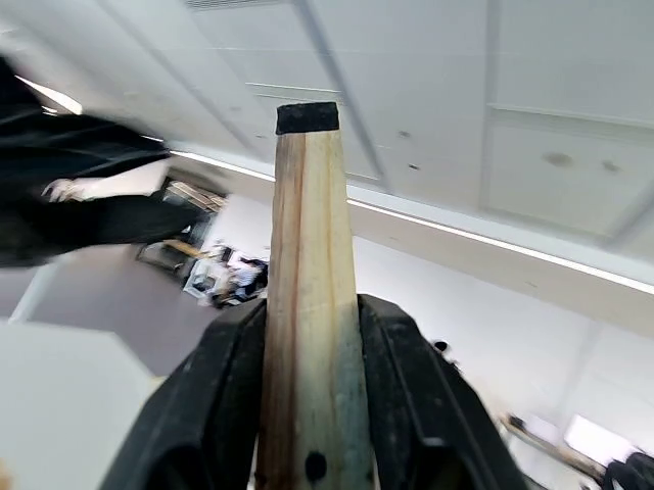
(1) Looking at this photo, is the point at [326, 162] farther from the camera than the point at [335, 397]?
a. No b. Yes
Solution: b.
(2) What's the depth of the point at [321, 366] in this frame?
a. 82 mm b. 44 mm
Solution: a.
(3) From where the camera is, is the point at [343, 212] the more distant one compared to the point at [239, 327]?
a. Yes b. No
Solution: a.
